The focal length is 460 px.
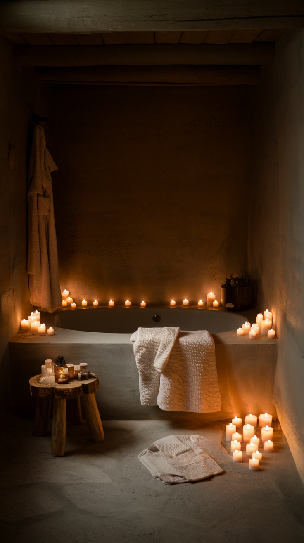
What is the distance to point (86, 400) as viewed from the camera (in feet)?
8.13

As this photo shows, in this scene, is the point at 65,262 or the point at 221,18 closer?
the point at 221,18

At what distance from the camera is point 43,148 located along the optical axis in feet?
10.6

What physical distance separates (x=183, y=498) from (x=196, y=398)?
2.14 ft

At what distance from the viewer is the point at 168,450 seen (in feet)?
8.00

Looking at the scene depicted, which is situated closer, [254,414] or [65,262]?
[254,414]

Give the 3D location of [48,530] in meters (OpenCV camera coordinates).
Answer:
(-0.42, 1.04, 1.85)

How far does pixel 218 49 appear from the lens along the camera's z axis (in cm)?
283

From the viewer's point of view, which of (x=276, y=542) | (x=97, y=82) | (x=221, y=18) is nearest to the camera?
(x=276, y=542)

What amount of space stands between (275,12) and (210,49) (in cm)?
69

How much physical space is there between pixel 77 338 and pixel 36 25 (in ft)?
5.75

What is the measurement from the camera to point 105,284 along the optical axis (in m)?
3.98

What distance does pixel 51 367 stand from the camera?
8.33 feet

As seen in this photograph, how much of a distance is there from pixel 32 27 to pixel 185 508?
7.87 ft

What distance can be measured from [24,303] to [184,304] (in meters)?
1.32

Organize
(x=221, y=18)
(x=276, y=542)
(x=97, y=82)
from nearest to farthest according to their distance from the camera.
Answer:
(x=276, y=542) → (x=221, y=18) → (x=97, y=82)

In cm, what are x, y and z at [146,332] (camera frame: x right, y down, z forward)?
(-4, 36, 276)

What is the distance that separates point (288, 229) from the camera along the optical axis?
256cm

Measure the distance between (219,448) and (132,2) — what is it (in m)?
2.31

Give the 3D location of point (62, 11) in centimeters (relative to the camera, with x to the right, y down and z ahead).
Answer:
(-44, -129, 229)

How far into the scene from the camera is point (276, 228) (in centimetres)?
287

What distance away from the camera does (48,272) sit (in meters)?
3.33
